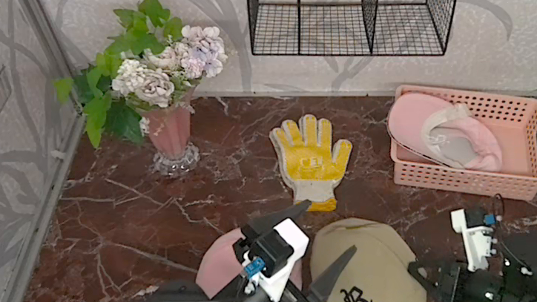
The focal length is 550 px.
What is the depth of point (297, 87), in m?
1.258
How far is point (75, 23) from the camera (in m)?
1.119
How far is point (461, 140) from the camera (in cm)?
110.0
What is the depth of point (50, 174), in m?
1.156
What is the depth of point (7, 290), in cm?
99.1
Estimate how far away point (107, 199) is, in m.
1.061
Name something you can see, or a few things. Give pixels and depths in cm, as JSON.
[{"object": "green and lilac flower bouquet", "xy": [147, 76], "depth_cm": 84.3}, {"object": "pink glass vase", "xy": [170, 127], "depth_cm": 98.9}]
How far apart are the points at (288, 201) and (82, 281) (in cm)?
39.1
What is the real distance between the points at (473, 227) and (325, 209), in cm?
32.9
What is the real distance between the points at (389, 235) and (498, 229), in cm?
16.9
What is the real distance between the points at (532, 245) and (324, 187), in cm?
45.6
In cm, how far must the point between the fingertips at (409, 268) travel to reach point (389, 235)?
5.9
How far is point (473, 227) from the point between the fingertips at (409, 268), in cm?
12.5
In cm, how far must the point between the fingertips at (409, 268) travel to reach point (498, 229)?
14.9
